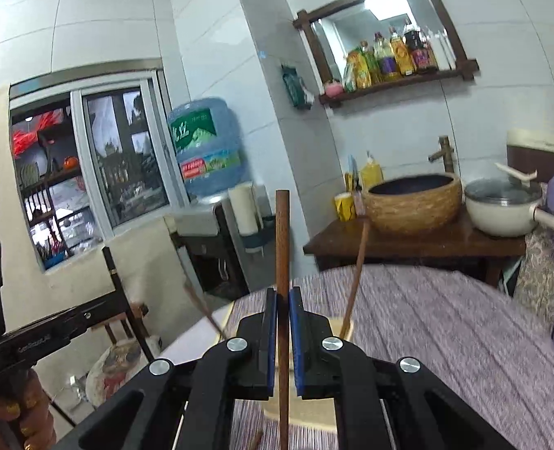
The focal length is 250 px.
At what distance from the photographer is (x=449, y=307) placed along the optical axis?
1.262 ft

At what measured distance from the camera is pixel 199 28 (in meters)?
0.928

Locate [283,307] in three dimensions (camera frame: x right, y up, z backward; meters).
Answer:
(0.003, -0.040, -0.118)

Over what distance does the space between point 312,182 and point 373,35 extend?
772 mm

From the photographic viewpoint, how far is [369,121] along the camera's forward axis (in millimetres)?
1045

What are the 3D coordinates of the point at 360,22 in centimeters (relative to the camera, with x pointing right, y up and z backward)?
(38.0, 94.9, -84.2)

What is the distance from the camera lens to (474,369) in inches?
9.32

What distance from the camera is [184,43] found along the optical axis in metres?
1.028

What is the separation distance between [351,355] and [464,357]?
369 millimetres

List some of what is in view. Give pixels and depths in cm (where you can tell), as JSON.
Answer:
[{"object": "brown chopstick", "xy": [282, 236]}, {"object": "white pot", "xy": [501, 211]}, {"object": "woven bowl", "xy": [412, 203], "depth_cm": 66.8}, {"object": "side table", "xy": [416, 244], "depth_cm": 67.4}, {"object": "basket", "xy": [310, 412], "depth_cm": 24.5}, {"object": "purple table", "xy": [445, 335], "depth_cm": 32.9}]

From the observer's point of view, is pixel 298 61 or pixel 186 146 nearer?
pixel 186 146

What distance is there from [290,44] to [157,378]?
1.296 m

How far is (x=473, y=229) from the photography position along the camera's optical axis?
0.622 m

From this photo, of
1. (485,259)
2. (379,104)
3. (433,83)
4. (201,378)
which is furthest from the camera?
(379,104)

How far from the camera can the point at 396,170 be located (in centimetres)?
104.8

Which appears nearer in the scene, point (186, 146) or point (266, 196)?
point (186, 146)

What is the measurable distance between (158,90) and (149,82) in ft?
0.231

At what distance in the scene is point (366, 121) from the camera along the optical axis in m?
1.053
